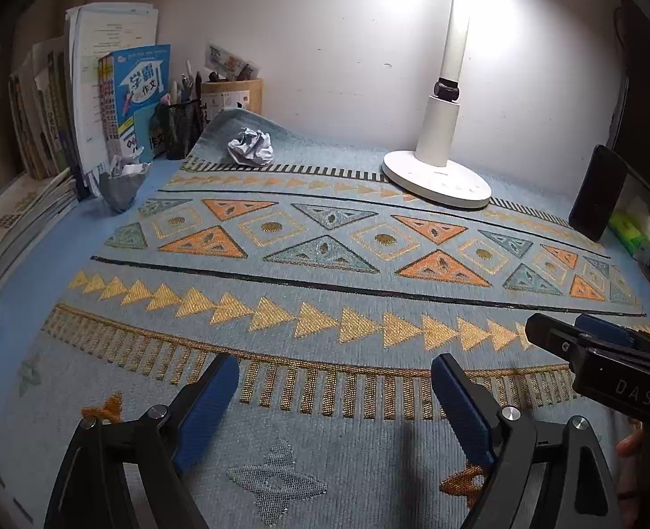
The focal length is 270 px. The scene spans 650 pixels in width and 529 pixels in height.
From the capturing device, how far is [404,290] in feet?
0.60

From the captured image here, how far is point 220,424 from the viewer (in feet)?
0.35

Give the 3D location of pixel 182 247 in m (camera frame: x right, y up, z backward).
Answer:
(-0.119, 0.016, -0.206)

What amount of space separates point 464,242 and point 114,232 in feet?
1.15

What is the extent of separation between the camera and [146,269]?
0.604 ft

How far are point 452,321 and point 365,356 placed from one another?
6.8 cm

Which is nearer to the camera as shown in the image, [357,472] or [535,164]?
[357,472]

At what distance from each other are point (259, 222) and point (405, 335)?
15.5 centimetres

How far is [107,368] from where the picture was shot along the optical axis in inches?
4.65

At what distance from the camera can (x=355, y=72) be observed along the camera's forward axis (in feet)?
1.11

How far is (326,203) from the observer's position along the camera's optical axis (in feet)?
0.88

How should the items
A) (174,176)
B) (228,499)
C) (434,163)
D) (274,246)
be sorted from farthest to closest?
(434,163), (174,176), (274,246), (228,499)

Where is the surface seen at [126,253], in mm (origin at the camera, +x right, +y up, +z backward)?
(-176, 13, -196)

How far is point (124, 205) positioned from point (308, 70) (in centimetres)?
31.8

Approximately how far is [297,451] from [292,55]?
0.46m

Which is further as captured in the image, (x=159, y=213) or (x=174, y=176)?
(x=174, y=176)

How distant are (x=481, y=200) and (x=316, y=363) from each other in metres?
0.28

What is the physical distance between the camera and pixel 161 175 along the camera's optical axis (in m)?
0.32

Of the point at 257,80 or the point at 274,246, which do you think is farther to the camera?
the point at 257,80

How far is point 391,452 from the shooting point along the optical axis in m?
0.10

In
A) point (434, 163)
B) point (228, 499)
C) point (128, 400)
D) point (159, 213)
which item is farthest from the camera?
point (434, 163)

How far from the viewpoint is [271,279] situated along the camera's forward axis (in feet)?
0.61

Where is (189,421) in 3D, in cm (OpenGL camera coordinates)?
(-4.1, -4.6, -6.5)
